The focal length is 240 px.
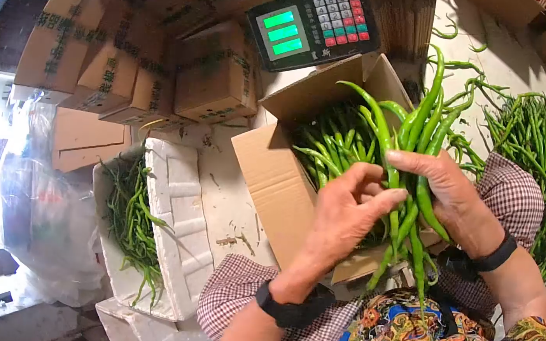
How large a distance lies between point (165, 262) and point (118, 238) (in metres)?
0.308

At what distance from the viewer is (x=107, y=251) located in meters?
0.820

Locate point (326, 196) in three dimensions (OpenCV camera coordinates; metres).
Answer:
(0.055, 0.027, 0.245)

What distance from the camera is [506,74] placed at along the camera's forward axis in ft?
1.578

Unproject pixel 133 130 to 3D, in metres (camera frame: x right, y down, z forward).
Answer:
(-0.720, -0.216, 1.062)

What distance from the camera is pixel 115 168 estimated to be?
0.715 m

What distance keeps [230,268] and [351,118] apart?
0.380 m

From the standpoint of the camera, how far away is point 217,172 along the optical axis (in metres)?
0.853

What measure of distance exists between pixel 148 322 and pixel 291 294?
971mm

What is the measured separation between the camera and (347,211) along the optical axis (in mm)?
235

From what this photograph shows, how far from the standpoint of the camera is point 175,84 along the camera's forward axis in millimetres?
688

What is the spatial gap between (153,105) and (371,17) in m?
0.614

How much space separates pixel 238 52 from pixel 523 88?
1018mm

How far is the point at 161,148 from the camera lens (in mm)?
693

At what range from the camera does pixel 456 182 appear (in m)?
0.193

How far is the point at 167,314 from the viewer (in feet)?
2.042

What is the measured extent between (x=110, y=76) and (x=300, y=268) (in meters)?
0.618

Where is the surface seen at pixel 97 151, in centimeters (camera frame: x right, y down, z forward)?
(-71.5, -9.7, 77.4)
